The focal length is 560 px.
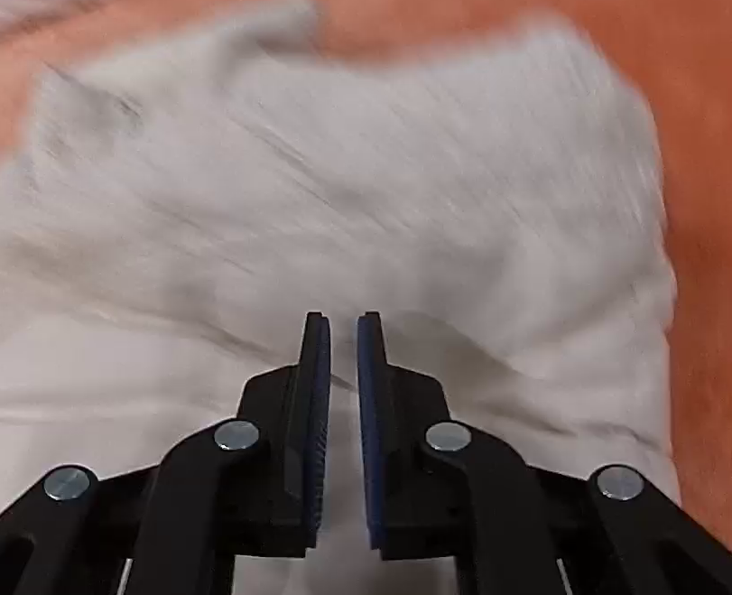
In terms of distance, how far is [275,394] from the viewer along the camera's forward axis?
98 mm

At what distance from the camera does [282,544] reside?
0.236ft

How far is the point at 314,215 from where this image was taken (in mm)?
195

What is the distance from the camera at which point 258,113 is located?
227 mm

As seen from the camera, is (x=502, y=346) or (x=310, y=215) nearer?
(x=502, y=346)

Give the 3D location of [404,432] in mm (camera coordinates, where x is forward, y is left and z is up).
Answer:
(87, -6, -22)

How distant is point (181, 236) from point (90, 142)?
11.2 cm

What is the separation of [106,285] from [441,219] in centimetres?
14.3

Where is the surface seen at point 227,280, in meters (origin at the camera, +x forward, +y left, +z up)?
(0.198, 0.050, 0.005)

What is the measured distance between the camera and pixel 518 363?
152 mm

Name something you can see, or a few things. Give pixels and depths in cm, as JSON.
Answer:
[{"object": "jacket", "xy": [346, 184], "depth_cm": 19.6}]

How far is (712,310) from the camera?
6.88 inches

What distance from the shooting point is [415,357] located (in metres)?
0.160

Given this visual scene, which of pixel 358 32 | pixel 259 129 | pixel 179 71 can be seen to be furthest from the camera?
pixel 358 32

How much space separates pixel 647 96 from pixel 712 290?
11.5 centimetres

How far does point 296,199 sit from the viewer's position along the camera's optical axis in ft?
0.661

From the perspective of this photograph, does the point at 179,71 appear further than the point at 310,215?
Yes

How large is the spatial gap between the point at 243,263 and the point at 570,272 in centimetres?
11.3
